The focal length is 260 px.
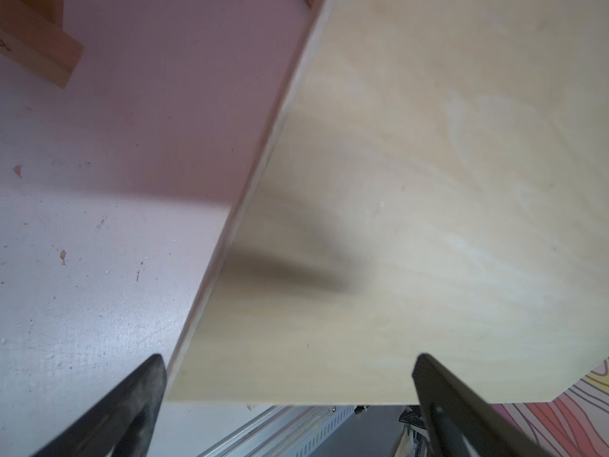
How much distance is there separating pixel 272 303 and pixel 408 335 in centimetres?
8.6

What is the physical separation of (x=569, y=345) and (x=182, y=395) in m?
0.306

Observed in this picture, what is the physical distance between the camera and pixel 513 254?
0.467ft

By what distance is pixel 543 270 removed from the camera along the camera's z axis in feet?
0.526

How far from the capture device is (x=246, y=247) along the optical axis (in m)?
0.091

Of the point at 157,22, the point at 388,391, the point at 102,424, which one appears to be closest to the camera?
the point at 102,424

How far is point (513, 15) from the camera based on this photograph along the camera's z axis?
84 millimetres

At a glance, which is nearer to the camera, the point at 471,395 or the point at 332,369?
the point at 471,395

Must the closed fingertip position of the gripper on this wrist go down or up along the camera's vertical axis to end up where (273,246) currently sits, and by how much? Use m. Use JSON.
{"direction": "up", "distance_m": 0.043}

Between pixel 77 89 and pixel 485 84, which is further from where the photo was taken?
pixel 77 89

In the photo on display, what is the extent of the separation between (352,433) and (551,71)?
2.215 feet

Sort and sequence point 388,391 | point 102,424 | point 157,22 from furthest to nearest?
point 157,22, point 388,391, point 102,424

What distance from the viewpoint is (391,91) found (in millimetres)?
82

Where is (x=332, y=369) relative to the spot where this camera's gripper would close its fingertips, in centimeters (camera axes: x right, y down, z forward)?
(2.0, 2.3, 4.5)

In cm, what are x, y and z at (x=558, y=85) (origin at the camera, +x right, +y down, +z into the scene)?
(9.7, -5.1, 10.3)

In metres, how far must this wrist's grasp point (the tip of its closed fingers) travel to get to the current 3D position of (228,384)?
0.041

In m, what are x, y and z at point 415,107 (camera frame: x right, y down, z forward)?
(0.037, -0.038, 0.088)

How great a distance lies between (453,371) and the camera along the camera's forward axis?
0.598 feet

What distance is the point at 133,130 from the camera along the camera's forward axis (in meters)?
0.215

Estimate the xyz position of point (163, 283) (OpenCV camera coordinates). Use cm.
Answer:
(-14.1, 5.1, 24.7)

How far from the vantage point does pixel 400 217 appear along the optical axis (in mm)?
107

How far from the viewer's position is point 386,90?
8.2 cm

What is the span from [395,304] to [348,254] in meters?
0.044

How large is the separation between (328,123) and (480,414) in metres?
0.085

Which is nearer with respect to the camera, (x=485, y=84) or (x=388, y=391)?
(x=485, y=84)

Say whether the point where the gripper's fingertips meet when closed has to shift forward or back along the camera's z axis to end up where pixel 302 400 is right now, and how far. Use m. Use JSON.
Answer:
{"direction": "forward", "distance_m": 0.048}

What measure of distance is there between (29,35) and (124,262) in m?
0.157
